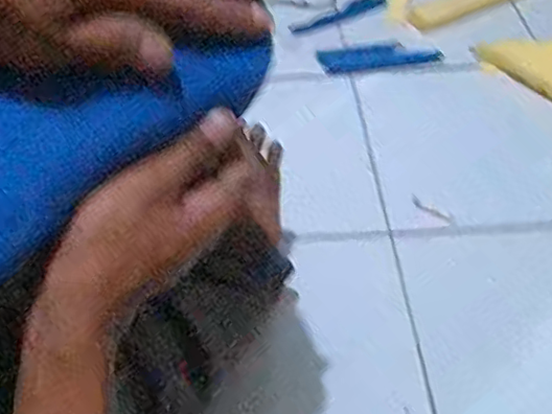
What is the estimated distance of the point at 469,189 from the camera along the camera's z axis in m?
0.81

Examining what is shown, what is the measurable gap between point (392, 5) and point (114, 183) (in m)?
0.87

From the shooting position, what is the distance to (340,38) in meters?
1.01

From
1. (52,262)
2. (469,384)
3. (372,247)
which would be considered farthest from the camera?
(372,247)

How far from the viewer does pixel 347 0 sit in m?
1.07

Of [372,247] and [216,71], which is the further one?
[372,247]

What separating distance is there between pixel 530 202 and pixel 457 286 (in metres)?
0.15

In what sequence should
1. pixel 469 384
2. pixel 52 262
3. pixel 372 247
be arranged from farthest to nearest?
pixel 372 247 > pixel 469 384 > pixel 52 262

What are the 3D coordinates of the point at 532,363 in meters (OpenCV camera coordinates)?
(0.264, 0.159, 0.686)

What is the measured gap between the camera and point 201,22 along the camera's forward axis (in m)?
0.29

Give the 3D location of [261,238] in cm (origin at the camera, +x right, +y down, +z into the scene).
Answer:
(-1.6, 3.1, 65.2)

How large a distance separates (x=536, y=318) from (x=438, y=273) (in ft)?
0.36

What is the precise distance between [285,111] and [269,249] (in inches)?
12.30

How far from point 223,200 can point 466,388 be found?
0.45 metres

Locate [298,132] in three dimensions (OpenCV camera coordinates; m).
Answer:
(0.031, -0.109, 0.884)

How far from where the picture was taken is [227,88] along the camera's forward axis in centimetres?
31.3

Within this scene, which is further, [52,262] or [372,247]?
[372,247]

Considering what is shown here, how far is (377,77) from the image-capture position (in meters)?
0.95

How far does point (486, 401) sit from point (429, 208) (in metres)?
0.24

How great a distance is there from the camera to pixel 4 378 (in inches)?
11.88

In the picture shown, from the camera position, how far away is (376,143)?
87.6 centimetres

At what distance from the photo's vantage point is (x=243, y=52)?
307 millimetres

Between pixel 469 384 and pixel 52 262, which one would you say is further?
pixel 469 384
